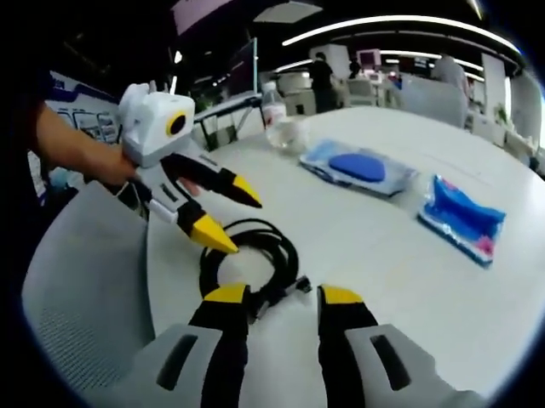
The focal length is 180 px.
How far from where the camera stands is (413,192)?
0.222 m

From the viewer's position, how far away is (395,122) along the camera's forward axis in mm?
538

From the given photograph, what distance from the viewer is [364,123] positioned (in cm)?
54.7

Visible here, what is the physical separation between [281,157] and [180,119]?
279 millimetres

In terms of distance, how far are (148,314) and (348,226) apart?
0.279 meters

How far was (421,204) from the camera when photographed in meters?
0.199

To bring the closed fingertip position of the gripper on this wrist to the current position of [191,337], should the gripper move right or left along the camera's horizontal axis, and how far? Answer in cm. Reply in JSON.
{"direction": "left", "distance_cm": 4.7}

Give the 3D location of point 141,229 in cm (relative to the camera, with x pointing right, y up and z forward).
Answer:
(-27.3, -4.5, 27.7)

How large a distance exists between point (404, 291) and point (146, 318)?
29.1cm

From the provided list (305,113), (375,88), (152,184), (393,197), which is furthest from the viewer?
(305,113)

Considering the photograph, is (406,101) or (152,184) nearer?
(152,184)

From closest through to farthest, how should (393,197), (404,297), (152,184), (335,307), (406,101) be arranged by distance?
(335,307) < (404,297) < (152,184) < (393,197) < (406,101)

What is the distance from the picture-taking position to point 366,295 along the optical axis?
0.435 feet

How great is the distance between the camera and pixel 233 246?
0.514ft

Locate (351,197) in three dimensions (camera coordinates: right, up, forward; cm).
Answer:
(10.0, 1.4, 24.2)

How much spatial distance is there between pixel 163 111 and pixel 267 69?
19.304 feet

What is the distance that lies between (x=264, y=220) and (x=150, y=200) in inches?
5.57

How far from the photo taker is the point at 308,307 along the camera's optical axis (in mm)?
137

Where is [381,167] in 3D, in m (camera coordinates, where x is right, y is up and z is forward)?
(0.173, 0.067, 0.268)

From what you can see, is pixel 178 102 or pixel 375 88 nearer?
pixel 178 102

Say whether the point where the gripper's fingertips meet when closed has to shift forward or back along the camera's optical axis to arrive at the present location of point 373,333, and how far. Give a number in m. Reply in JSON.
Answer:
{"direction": "back", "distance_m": 0.075}

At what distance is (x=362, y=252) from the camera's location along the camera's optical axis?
16.9 centimetres

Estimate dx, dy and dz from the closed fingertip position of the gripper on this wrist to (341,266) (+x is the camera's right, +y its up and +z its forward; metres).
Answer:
(0.048, -0.002, 0.035)

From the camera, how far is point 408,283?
0.416 feet

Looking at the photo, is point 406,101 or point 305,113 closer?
point 406,101

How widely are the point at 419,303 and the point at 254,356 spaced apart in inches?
5.85

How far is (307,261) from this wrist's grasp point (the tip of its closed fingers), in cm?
5.1
